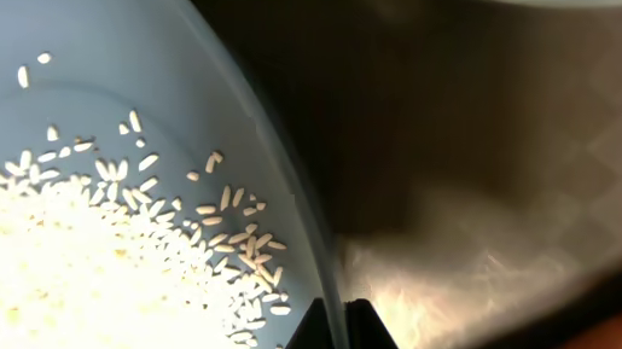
the surface at 451,77 vs the surface at 19,222 nearer camera: the surface at 451,77
the surface at 416,0 depth estimate: 0.101 m
the surface at 128,82 observed depth: 0.120 m
the surface at 208,259 camera depth: 0.120 m
estimated depth of the surface at 472,181: 0.106 m
camera-to-surface at 454,67 distance: 0.101 m
